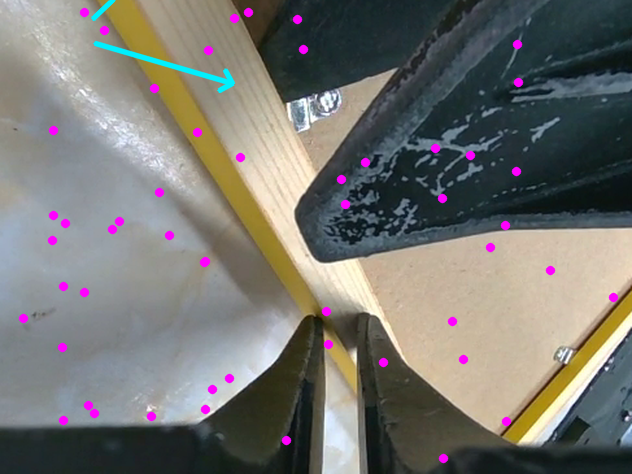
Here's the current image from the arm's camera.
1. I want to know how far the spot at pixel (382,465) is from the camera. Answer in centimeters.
Around 7.9 centimeters
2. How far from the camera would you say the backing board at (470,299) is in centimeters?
Around 19.7 centimeters
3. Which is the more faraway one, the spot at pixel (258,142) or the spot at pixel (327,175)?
The spot at pixel (258,142)
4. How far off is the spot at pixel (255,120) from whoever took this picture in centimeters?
Around 11.0 centimeters
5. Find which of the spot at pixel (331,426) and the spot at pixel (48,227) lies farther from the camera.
The spot at pixel (331,426)
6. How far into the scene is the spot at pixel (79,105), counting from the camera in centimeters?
Around 10.6 centimeters
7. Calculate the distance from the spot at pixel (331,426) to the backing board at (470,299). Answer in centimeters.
Around 6.7 centimeters
